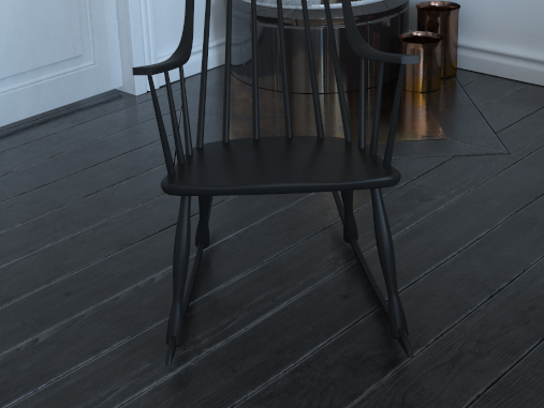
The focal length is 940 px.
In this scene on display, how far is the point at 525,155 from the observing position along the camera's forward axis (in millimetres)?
3093

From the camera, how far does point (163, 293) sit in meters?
2.39

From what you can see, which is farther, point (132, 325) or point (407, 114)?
point (407, 114)

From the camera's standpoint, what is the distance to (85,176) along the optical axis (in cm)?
303

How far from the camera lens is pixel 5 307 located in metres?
2.34

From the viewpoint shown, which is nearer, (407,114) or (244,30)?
(407,114)

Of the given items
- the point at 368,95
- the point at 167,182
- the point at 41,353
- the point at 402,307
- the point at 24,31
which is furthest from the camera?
the point at 368,95

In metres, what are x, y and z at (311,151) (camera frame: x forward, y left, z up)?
(2.28, -0.09, 0.13)

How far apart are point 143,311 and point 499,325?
830 mm

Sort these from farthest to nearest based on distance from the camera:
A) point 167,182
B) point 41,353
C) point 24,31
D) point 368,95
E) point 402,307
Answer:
point 368,95, point 24,31, point 402,307, point 41,353, point 167,182

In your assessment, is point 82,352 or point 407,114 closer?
point 82,352

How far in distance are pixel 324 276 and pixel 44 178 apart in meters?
1.07

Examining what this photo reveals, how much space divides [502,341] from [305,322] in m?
0.44

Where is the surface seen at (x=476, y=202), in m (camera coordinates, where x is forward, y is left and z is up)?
(2.80, -0.59, 0.01)

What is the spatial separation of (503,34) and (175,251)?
214 cm

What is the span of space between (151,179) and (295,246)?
2.08 feet

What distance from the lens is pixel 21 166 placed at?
3.12 meters

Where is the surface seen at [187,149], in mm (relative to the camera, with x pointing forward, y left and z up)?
(2274, 204, 132)

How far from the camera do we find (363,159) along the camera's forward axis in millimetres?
2183

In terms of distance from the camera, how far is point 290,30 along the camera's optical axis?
358 centimetres

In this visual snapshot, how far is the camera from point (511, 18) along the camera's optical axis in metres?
3.69

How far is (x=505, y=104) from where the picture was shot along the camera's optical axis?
11.6 ft

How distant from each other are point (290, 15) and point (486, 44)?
2.73 feet
